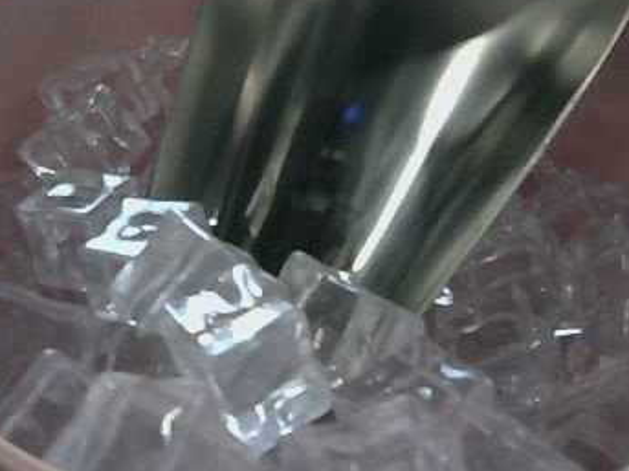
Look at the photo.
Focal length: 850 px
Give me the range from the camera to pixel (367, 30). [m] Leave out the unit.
0.182
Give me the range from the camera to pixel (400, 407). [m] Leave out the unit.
0.164
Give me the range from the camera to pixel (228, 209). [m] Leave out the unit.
0.194
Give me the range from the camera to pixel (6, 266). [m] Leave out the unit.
0.197
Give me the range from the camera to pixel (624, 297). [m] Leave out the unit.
0.197
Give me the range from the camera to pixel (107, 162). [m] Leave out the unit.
0.225
